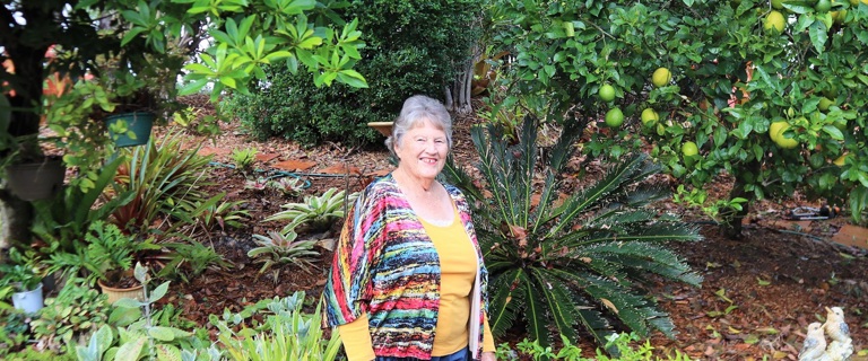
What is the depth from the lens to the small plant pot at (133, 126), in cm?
288.5
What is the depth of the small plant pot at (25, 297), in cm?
322.5
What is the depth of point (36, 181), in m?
3.137
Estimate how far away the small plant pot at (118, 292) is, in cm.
334.6
